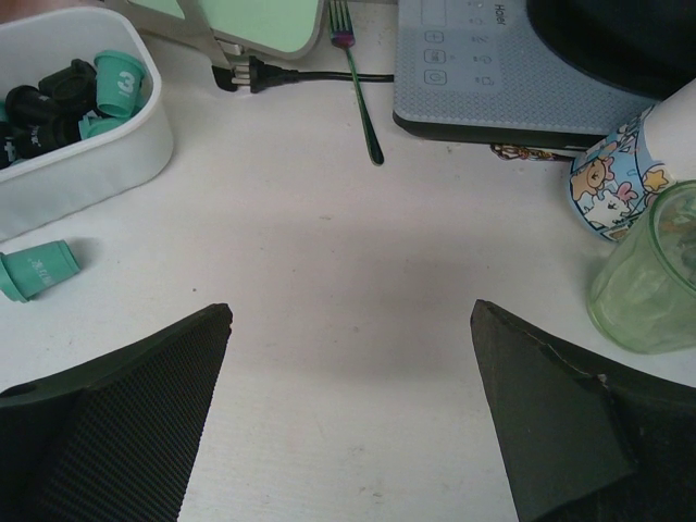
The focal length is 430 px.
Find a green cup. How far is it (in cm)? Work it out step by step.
Pixel: (29, 271)
Edges: (33, 247), (43, 291)
Size in pixels = sqrt((43 - 33)^2 + (291 - 247)^2) = 45 px
Physical size ≈ 2.9 cm
Depth = focal length * physical size / size in pixels = 430 * 2.9 / 45 = 27.7 cm
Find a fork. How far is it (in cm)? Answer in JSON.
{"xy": [339, 16], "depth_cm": 43.3}
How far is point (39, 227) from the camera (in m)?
0.317
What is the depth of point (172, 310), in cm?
28.8
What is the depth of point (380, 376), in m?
0.268
